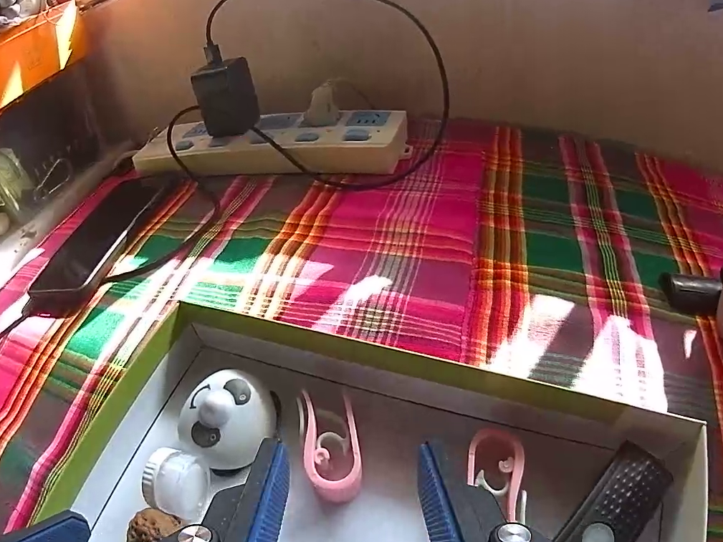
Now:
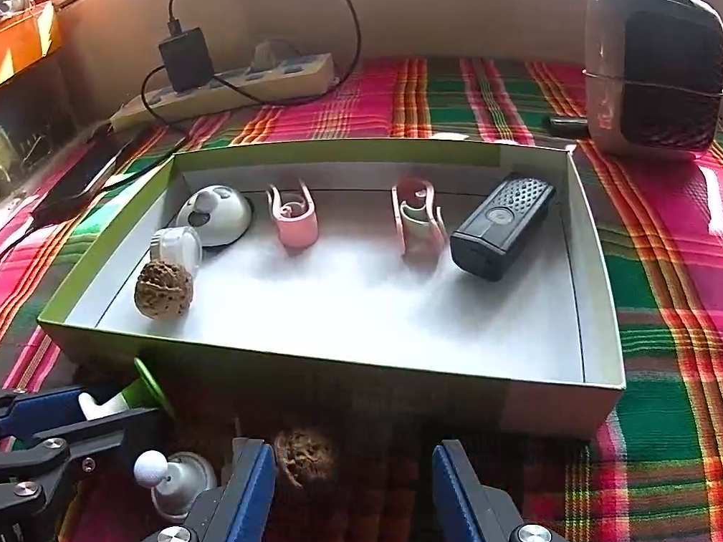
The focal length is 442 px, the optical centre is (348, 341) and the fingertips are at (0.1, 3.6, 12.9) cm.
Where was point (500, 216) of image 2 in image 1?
out of view
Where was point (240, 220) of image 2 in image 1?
[261, 432]
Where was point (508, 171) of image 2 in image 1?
[621, 438]
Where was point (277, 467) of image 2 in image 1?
out of view
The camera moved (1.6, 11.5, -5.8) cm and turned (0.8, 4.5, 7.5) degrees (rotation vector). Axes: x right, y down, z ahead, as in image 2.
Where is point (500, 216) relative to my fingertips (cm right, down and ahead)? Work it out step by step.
Match in image 1: out of view, so can't triangulate
Depth ≈ 18.5 cm
Right of the camera ≈ 6.8 cm
Down from the camera ≈ -5.6 cm
Offset = (right, down, depth) − fingertips = (6.8, -5.6, 18.5) − (0.1, 3.6, 12.9) = (6.7, -9.2, 5.6) cm
Between the fingers? no
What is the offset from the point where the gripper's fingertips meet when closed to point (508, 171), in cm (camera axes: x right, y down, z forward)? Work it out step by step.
Match in image 1: (621, 438)
Lens distortion: too large to triangulate
Depth ≈ 21.3 cm
Right of the camera ≈ 8.5 cm
Down from the camera ≈ -9.1 cm
Offset = (right, down, depth) − fingertips = (8.5, -9.1, 21.3) − (0.1, 3.6, 12.9) = (8.4, -12.7, 8.4) cm
Between the fingers? no
